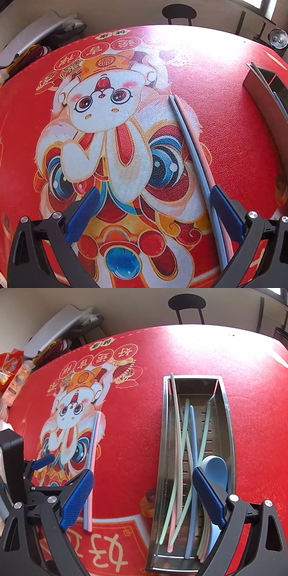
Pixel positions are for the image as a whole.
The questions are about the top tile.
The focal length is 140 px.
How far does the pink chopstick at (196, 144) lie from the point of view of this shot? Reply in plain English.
The pink chopstick at (196, 144) has a depth from the camera of 0.134 meters.
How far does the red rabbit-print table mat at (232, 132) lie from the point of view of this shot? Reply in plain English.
The red rabbit-print table mat at (232, 132) has a depth from the camera of 0.138 meters.
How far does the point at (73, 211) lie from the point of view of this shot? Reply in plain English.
The point at (73, 211) has a depth from the camera of 0.076 meters.
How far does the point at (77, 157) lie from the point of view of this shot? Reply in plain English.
The point at (77, 157) has a depth from the camera of 0.139 meters.
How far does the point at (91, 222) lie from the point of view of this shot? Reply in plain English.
The point at (91, 222) has a depth from the camera of 0.110 meters.
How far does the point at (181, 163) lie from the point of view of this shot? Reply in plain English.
The point at (181, 163) has a depth from the camera of 0.128 meters.
